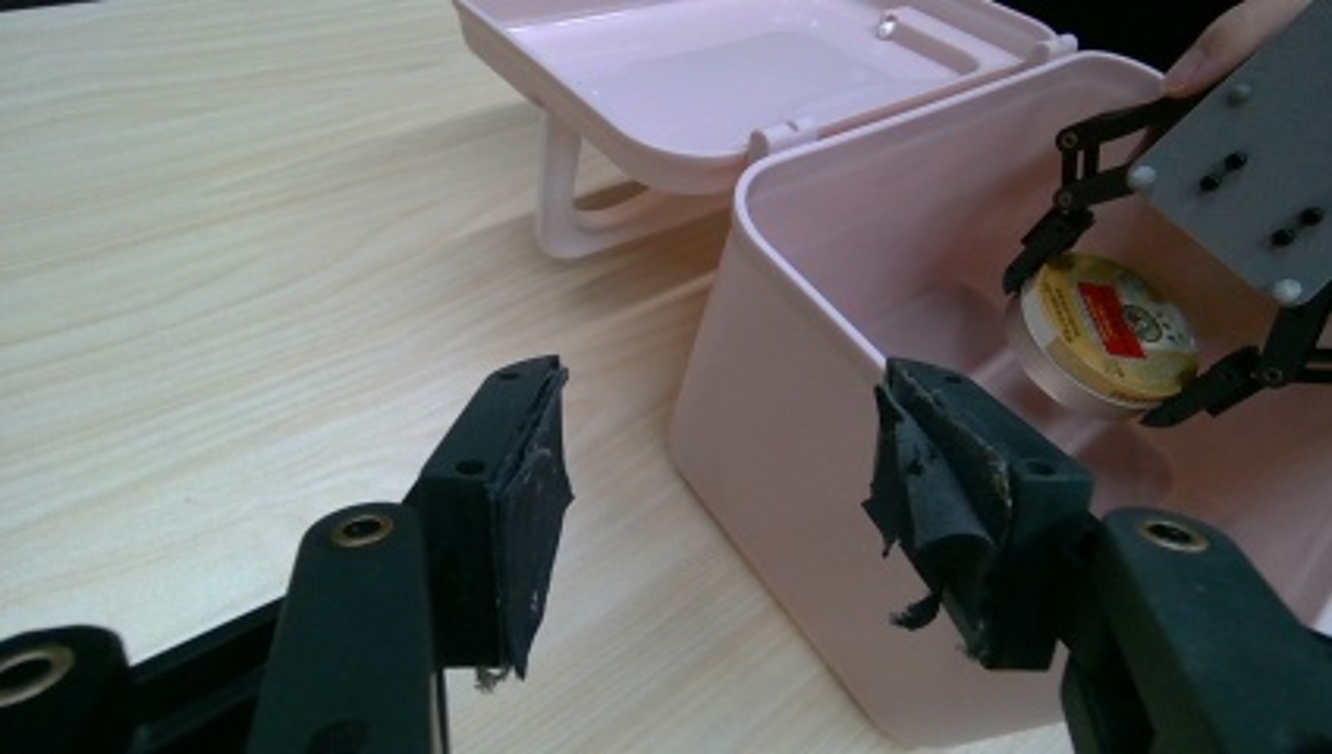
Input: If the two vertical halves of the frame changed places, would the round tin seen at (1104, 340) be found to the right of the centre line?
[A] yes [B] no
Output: [B]
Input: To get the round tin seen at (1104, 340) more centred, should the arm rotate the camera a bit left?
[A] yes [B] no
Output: [B]
